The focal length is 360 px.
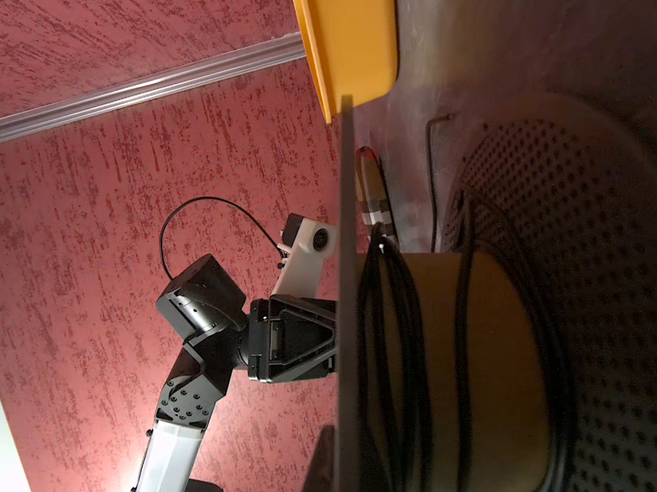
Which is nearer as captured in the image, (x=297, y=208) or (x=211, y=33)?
(x=211, y=33)

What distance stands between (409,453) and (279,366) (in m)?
0.190

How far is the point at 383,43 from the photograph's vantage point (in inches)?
10.24

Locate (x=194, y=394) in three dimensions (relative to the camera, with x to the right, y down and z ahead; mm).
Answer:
(-139, 145, 381)

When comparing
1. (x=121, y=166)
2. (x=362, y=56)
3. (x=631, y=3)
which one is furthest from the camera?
(x=121, y=166)

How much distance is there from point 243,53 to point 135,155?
31.8cm

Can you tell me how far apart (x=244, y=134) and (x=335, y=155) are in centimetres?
20.5

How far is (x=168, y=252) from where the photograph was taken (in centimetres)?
82.2

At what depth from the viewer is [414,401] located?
115 mm

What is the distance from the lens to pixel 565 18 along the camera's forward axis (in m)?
0.099

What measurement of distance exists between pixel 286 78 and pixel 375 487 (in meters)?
0.820

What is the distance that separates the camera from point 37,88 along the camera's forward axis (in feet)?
2.292

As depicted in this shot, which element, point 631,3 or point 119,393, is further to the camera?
point 119,393

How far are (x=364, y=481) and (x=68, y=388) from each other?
3.348 feet

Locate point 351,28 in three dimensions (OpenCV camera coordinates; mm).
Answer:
(16, -141, 247)

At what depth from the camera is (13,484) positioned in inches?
34.69

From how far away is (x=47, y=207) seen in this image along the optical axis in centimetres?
81.8

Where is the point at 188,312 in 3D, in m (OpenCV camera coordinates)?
(-0.143, 0.063, 0.372)

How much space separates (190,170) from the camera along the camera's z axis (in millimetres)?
806

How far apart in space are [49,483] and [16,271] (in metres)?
0.474

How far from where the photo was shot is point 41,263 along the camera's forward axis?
32.61 inches

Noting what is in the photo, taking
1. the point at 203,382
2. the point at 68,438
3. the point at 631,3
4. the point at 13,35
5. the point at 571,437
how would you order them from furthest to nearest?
the point at 68,438
the point at 13,35
the point at 203,382
the point at 571,437
the point at 631,3

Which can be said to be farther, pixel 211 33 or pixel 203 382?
pixel 211 33
